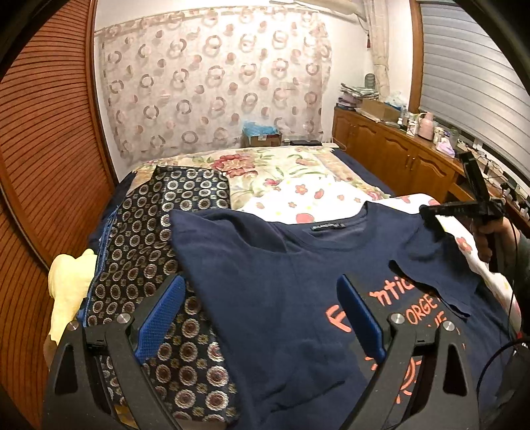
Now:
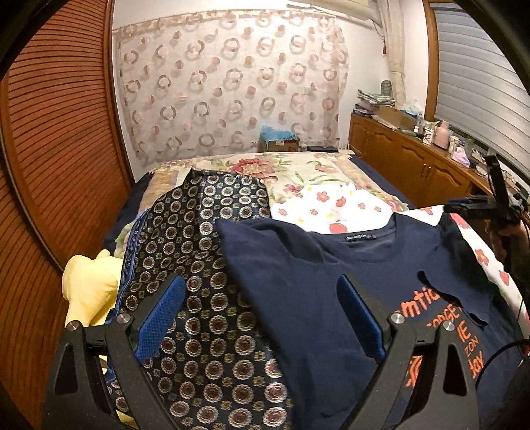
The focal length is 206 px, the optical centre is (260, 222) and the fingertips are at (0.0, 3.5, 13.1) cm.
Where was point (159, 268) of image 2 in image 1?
[126, 259]
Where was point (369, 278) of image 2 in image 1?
[335, 267]
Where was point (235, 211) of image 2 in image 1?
[194, 203]
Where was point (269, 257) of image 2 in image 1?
[220, 245]
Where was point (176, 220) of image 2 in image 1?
[141, 214]
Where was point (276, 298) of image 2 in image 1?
[226, 285]
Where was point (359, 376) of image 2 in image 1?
[324, 368]
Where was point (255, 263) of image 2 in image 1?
[204, 251]
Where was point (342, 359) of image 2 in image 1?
[305, 349]
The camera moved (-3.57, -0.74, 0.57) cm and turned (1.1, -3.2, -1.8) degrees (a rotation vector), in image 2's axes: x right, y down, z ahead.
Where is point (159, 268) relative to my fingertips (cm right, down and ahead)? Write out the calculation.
In image 1: (126, 259)
Lens distortion: too large to triangulate
Depth by eye ≈ 19.3 cm
Right of the camera ≈ -10.5 cm
Down from the camera ≈ 4.7 cm
From the fingertips = (right, down, depth) - fingertips = (-10.5, 4.7, 19.3) - (0.0, 3.5, 13.1) = (-10.5, 1.2, 6.2) cm
Would closing now pinch that exact spot? no
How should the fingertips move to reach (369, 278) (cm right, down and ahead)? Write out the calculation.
In image 1: (335, 267)
Lens distortion: too large to triangulate
Depth by eye ≈ 23.6 cm
Right of the camera ≈ 14.4 cm
Down from the camera ≈ 7.3 cm
From the fingertips = (right, down, depth) - fingertips = (14.4, 7.3, 23.6) - (0.0, 3.5, 13.1) = (14.4, 3.8, 10.5) cm
Would closing now pinch that exact spot? no
